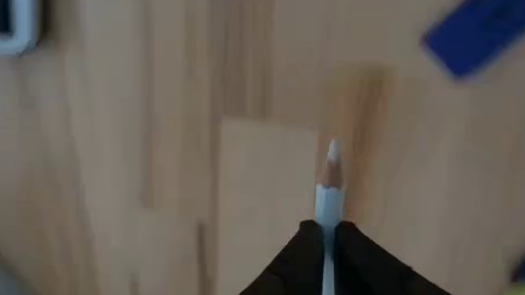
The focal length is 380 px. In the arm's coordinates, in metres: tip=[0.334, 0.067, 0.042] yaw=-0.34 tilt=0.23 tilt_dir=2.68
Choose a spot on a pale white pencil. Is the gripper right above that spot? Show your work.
Pale white pencil: pixel (326, 213)
Going straight down, the gripper lands at: (351, 187)
Gap right in the image ≈ -0.002 m
Gap up in the image ≈ 0.010 m, after correcting for the viewing angle (in raw pixels, the point is below the landing spot)
Image right, in the arm's axes = (cos(yaw), sin(yaw)) = (cos(-0.34), sin(-0.34)) = (0.943, -0.333)
Image up, in the arm's axes = (-sin(yaw), cos(yaw)) = (0.333, 0.943)
Move = gap right * image right + gap up * image up = -0.002 * (0.943, -0.333) + 0.010 * (0.333, 0.943) = (0.001, 0.010) m
Target = tip + move = (0.334, 0.067) + (0.001, 0.010) = (0.335, 0.077) m
Distance to move = sqrt(0.001^2 + 0.010^2) = 0.010 m
Lined up (within 0.02 m)? 0.010 < 0.02, so yes
